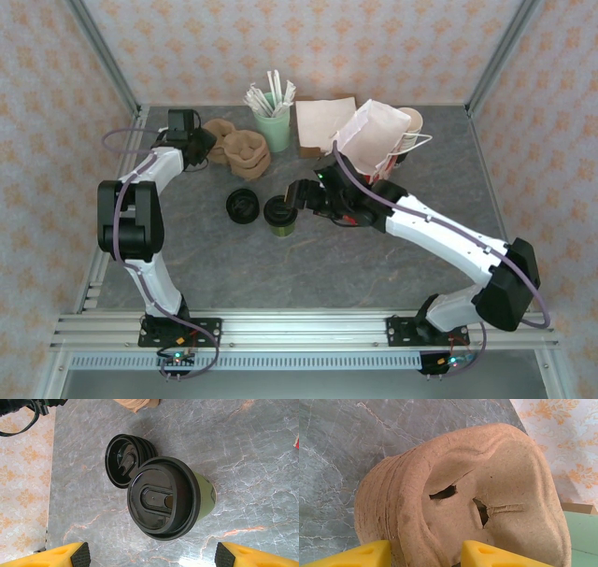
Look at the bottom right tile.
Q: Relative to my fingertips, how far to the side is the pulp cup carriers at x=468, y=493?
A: 2.8 cm to the right.
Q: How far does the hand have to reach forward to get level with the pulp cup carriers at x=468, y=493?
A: Estimated 4.8 cm.
